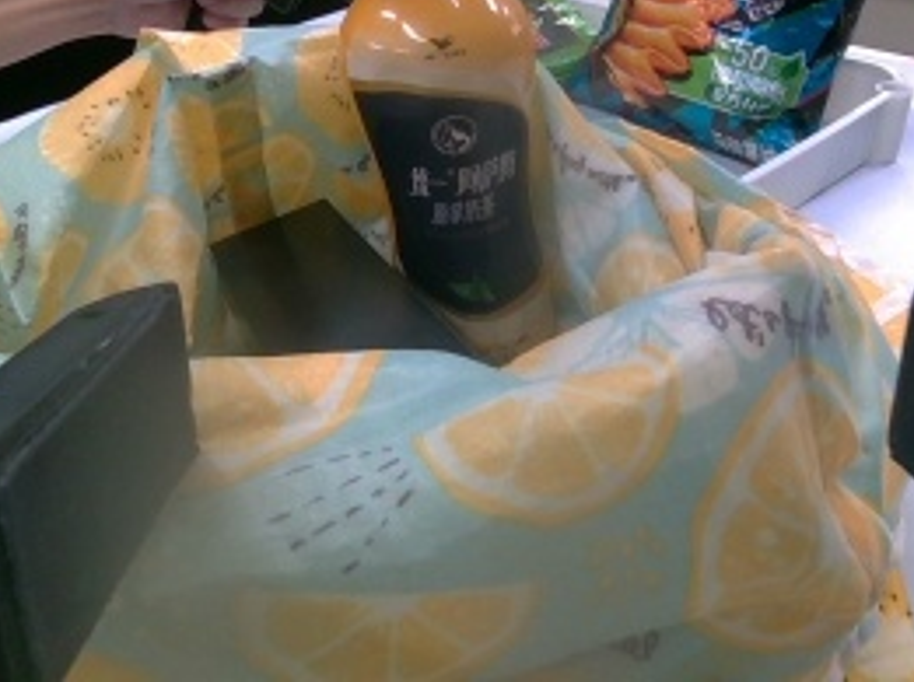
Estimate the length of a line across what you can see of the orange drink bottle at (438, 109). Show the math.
Real span ≈ 5.6 cm
Opposite edges: (361, 120), (541, 95)
Apparent span = √((541 − 361)² + (120 − 95)²) = 182 px
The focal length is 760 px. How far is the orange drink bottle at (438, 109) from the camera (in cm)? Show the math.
Depth = focal length × real span / apparent span = 760 × 5.6 / 182 = 23.4 cm
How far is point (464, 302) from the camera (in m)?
0.257
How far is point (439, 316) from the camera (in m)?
0.259
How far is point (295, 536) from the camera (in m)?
0.092
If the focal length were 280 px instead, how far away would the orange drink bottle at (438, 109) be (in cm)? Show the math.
Depth = focal length × real span / apparent span = 280 × 5.6 / 182 = 8.6 cm
